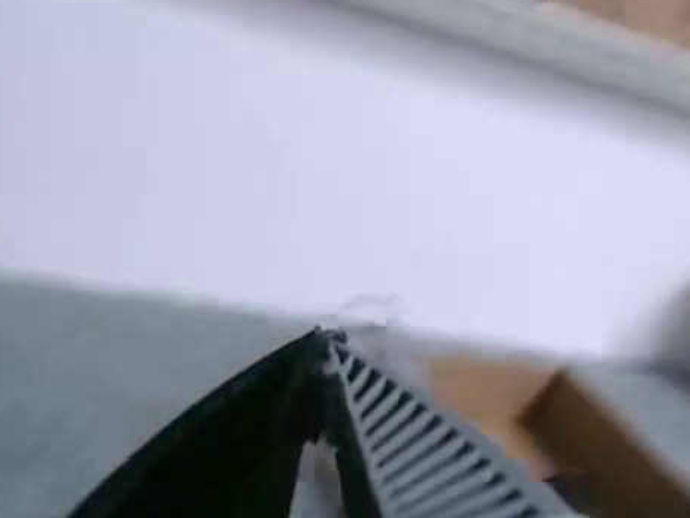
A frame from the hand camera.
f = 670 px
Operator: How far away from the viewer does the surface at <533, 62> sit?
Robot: It's about 52.7 centimeters away.
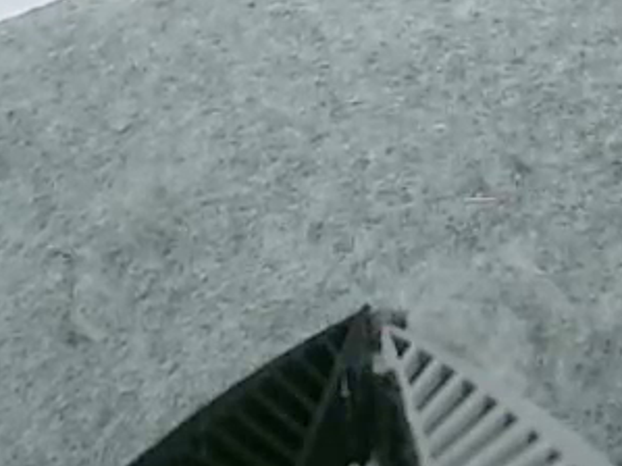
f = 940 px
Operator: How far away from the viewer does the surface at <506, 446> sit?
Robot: It's about 10.5 centimeters away.
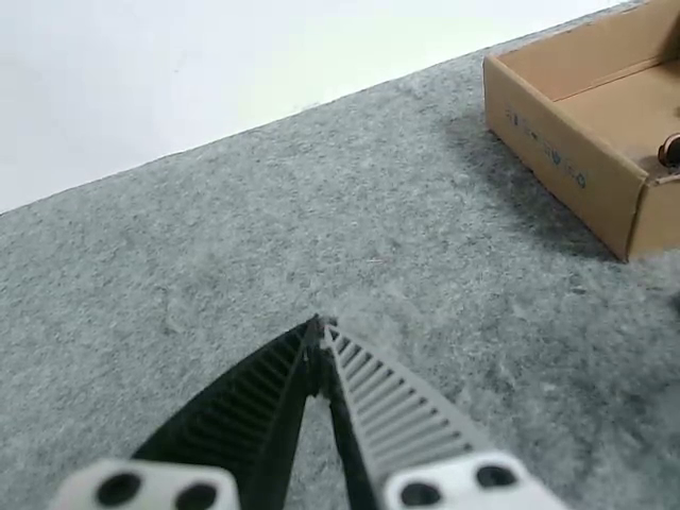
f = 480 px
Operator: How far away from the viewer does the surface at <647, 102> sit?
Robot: It's about 34.4 centimeters away.
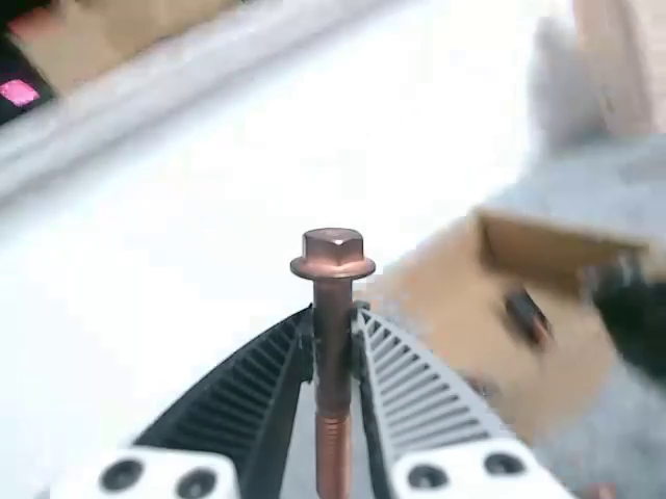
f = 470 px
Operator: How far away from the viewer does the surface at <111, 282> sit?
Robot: It's about 45.5 centimeters away.
